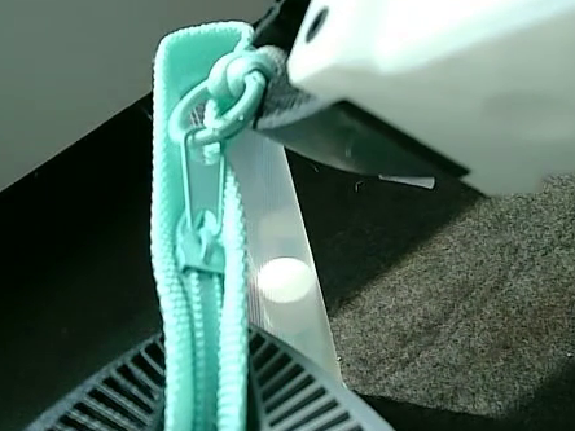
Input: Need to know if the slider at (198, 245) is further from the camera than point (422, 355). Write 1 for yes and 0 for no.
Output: 0
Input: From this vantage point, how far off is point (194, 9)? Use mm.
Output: Point (194, 9) sits about 445 millimeters away.
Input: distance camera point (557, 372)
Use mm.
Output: Approximately 299 millimeters.
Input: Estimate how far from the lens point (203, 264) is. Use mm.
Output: Roughly 122 millimeters from the viewpoint.
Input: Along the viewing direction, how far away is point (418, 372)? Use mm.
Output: Estimated at 313 millimeters.
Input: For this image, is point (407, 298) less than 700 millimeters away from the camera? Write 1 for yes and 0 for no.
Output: 1
